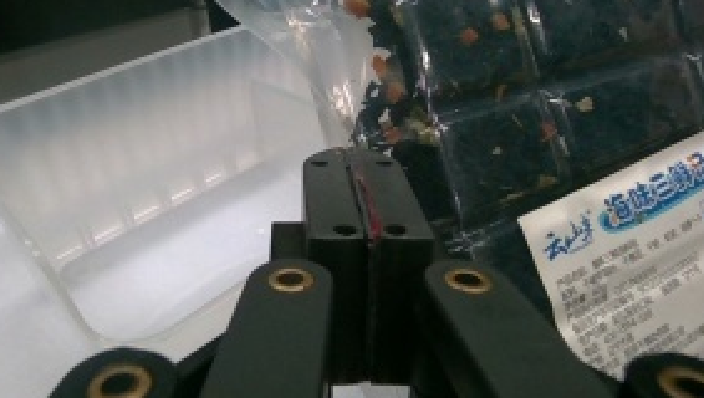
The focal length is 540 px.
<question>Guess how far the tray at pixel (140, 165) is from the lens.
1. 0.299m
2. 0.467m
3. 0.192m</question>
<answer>1.</answer>
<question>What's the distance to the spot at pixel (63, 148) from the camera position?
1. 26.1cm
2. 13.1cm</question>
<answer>1.</answer>
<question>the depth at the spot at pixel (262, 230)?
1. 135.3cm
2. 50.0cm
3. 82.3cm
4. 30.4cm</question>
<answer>4.</answer>
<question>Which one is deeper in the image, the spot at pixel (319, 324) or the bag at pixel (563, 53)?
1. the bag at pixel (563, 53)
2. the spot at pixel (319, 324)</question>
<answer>1.</answer>
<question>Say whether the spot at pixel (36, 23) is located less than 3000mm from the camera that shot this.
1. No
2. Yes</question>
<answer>2.</answer>
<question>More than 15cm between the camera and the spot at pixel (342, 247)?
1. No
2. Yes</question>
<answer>1.</answer>
